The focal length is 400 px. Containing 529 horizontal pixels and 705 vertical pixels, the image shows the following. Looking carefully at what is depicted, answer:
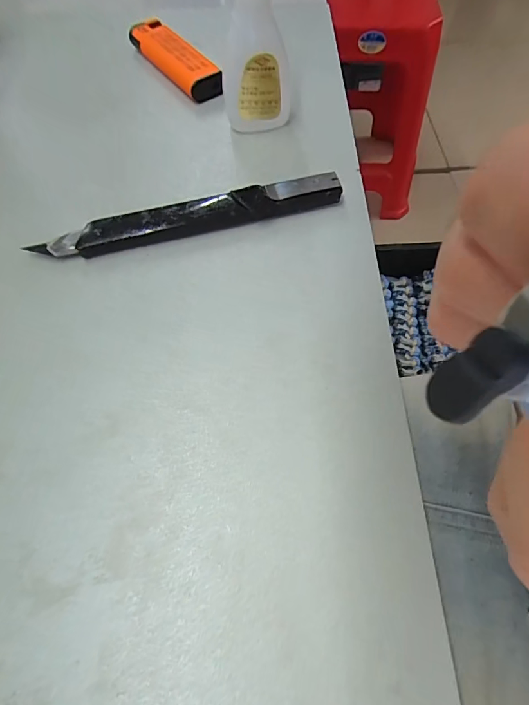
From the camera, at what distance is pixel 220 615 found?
0.12m

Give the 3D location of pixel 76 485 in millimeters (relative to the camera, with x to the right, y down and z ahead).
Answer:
(-63, 45, 135)

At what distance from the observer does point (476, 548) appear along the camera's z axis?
0.27 m

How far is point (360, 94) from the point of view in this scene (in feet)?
4.01

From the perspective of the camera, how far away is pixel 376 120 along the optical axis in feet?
4.32

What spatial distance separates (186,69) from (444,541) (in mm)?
340

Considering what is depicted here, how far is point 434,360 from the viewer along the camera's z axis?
0.95 m

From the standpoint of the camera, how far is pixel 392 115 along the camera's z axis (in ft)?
4.32

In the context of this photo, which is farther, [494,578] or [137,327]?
[494,578]

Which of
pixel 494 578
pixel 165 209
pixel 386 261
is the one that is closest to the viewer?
pixel 165 209

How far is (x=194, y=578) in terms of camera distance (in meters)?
0.12

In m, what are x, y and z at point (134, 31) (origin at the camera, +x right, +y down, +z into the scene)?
(-0.083, -0.204, 0.258)

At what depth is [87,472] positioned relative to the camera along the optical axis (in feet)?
0.45

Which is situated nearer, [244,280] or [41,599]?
[41,599]

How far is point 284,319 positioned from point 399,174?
109.4 cm

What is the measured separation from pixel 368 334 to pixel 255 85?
14.1 centimetres

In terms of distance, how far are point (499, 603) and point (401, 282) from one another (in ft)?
2.91

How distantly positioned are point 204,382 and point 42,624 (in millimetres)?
88

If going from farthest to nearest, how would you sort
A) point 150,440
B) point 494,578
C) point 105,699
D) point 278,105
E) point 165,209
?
point 494,578 > point 278,105 > point 165,209 > point 150,440 > point 105,699

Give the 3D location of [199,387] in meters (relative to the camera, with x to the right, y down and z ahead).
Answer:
(-0.025, 0.013, 0.152)

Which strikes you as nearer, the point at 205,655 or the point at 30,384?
the point at 205,655

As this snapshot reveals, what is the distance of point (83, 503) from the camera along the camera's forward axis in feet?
0.44
